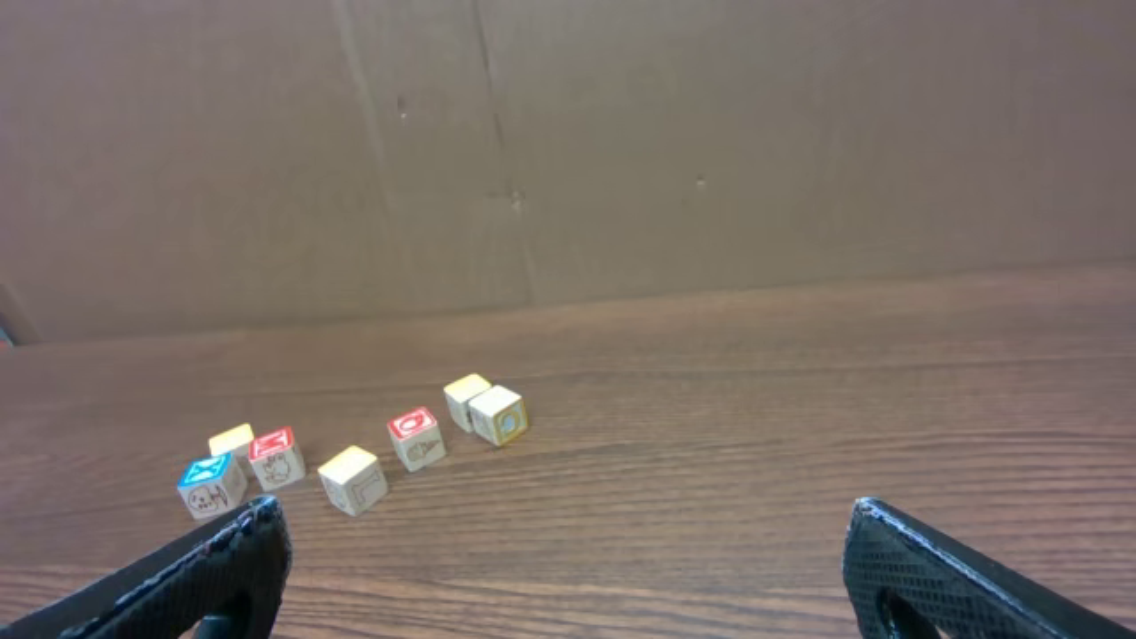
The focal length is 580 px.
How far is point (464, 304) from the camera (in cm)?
67.6
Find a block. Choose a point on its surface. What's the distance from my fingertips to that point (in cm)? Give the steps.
Where the fingertips would meet: pixel (561, 528), depth ≈ 9.5 cm
Block: pixel (352, 478), depth ≈ 37.6 cm
Ahead = object depth - fingertip depth = 37.6 - 9.5 = 28.1 cm
Right of the fingertips ≈ -13.8 cm
Down from the fingertips ≈ 7.1 cm
Total distance = √(ahead² + right² + down²) = √(28.1² + (-13.8)² + 7.1²) = 32.1 cm
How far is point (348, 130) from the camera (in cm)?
61.3
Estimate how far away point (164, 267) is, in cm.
74.8
